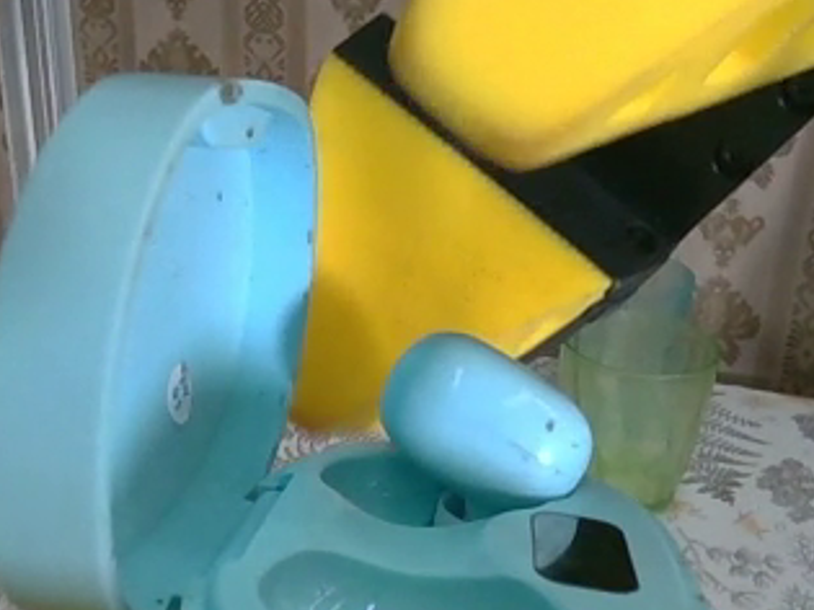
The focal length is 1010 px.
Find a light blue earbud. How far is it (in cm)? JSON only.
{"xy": [469, 412], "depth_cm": 9.1}
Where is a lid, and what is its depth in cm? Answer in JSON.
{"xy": [73, 438], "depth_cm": 5.8}
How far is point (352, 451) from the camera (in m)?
0.099
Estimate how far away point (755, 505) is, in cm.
55.7
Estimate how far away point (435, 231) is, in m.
0.147
